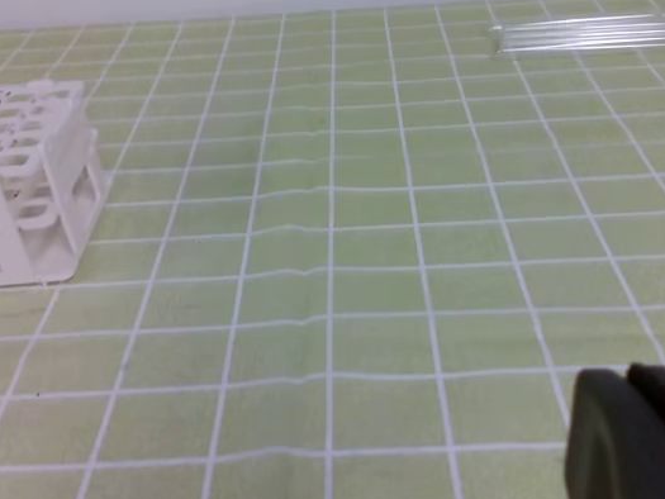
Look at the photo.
closer one? the spot at <436, 486> / the spot at <84, 303> spot at <436, 486>
From where this photo was taken, how far away is the spot at <351, 492>? Answer in m. Just the number. 0.281
Figure out whether the spot at <449, 181> or the spot at <219, 295> is nearer the camera. spot at <219, 295>
If I drew a straight line from the spot at <351, 492> to the spot at <219, 295>, how long would it be? Answer in m. Just the number. 0.136
The spot at <549, 310> is how far from the camera? Answer in m. Just the number. 0.356
Can you tell how far the spot at <243, 285> is from the camera? Answer in m. Just the number. 0.387
